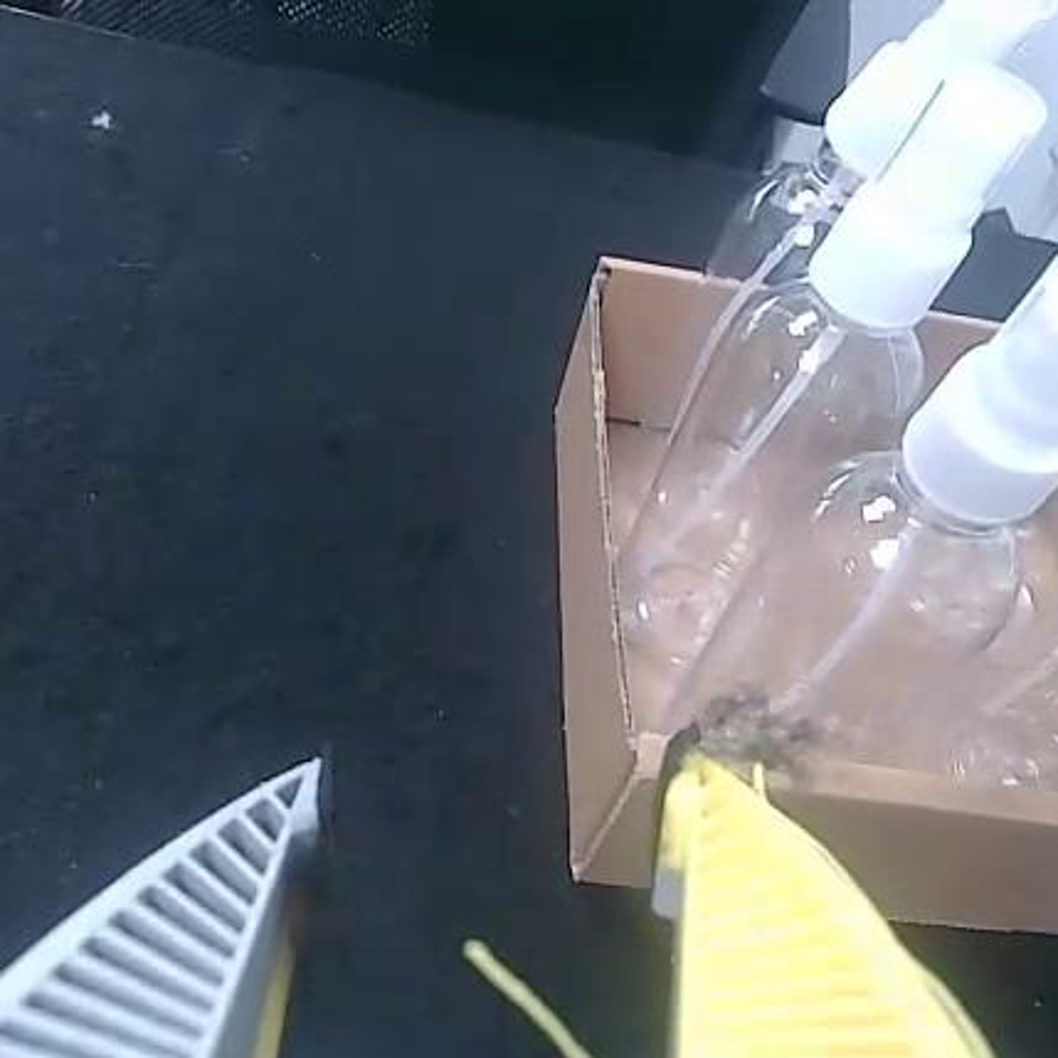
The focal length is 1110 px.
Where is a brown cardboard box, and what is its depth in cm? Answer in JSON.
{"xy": [970, 857], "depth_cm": 22.6}
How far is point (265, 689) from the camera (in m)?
0.26
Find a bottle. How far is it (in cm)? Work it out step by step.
Location: (886, 580)
Edges: (862, 459), (1022, 574)
Apparent size = √((1022 - 862)² + (574 - 459)²) = 197 px
Actual size ≈ 3.2 cm
Distance = focal length · actual size / apparent size = 1110 · 3.2 / 197 = 18.0 cm
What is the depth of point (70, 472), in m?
0.29
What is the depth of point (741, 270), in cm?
25.5
